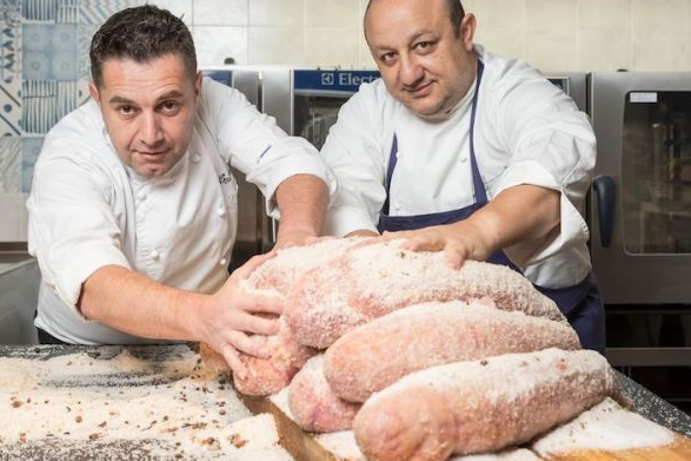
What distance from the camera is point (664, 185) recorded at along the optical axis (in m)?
3.06

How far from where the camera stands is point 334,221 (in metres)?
1.98

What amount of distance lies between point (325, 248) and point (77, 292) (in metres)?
0.53

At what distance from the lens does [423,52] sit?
6.35 ft

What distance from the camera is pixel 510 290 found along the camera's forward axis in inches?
44.2

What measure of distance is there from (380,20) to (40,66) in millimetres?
2263

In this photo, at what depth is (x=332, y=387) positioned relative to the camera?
3.23 feet

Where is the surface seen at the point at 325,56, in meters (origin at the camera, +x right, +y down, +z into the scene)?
(-0.09, -0.76, 3.69)

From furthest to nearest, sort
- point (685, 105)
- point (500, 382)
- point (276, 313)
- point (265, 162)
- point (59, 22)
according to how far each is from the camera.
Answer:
point (59, 22) > point (685, 105) > point (265, 162) > point (276, 313) > point (500, 382)

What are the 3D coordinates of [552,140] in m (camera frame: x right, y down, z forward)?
(0.42, -0.18, 1.74)

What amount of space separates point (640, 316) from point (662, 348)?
15cm

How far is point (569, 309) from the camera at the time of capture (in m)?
2.03

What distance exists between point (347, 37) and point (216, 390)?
250cm

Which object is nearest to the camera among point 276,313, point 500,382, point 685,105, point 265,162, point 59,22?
point 500,382

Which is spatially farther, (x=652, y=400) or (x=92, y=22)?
(x=92, y=22)

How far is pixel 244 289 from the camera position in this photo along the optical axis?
127cm

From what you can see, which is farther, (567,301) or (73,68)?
(73,68)

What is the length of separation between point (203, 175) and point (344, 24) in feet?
5.91

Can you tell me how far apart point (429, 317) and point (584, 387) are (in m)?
0.22

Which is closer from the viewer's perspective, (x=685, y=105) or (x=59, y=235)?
(x=59, y=235)

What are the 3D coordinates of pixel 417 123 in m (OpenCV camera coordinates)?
(0.18, -0.27, 2.15)

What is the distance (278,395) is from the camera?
1.19 meters

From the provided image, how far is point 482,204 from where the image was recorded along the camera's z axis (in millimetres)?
2055
